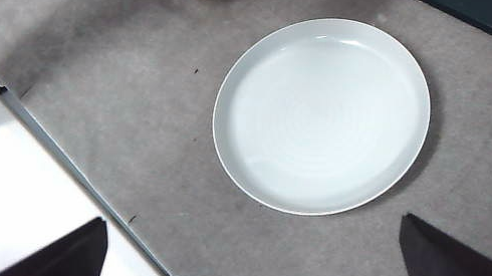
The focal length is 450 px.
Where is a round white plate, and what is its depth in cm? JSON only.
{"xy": [320, 116], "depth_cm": 39.7}
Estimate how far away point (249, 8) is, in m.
0.479
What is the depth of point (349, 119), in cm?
38.9
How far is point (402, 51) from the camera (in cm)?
38.9
